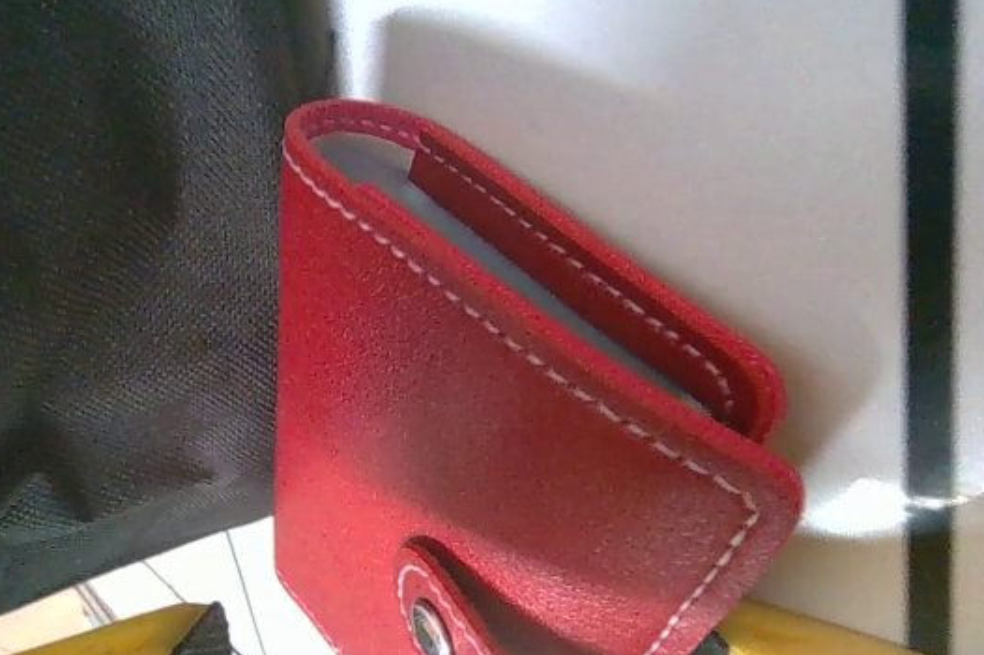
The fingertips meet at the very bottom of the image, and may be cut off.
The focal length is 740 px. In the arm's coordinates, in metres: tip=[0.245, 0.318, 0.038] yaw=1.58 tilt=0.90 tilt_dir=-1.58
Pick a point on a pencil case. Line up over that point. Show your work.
Pencil case: pixel (485, 526)
Going straight down, the gripper lands at: (454, 632)
Offset right in the picture ≈ 0.003 m
Offset up in the picture ≈ 0.017 m
Picture right, in the arm's axes = (cos(yaw), sin(yaw)) = (cos(1.58), sin(1.58)) = (-0.009, 1.000)
Picture up, in the arm's axes = (-sin(yaw), cos(yaw)) = (-1.000, -0.009)
Move = offset right * picture right + offset up * picture up = 0.003 * (-0.009, 1.000) + 0.017 * (-1.000, -0.009) = (-0.017, 0.003) m
New position = tip + move = (0.245, 0.318) + (-0.017, 0.003) = (0.228, 0.321) m
Length of the move = sqrt((-0.017)^2 + 0.003^2) = 0.017 m
Lined up before the move (within 0.02 m)? 0.017 < 0.02, so yes
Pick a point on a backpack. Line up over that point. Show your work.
Backpack: pixel (17, 247)
Going straight down, the gripper lands at: (454, 632)
Offset right in the picture ≈ -0.062 m
Offset up in the picture ≈ 0.043 m
Picture right, in the arm's axes = (cos(yaw), sin(yaw)) = (cos(1.58), sin(1.58)) = (-0.009, 1.000)
Picture up, in the arm's axes = (-sin(yaw), cos(yaw)) = (-1.000, -0.009)
Move = offset right * picture right + offset up * picture up = -0.062 * (-0.009, 1.000) + 0.043 * (-1.000, -0.009) = (-0.042, -0.062) m
New position = tip + move = (0.245, 0.318) + (-0.042, -0.062) = (0.203, 0.256) m
Length of the move = sqrt((-0.042)^2 + (-0.062)^2) = 0.075 m
Lined up before the move (within 0.02 m)? 0.075 >= 0.02, so no
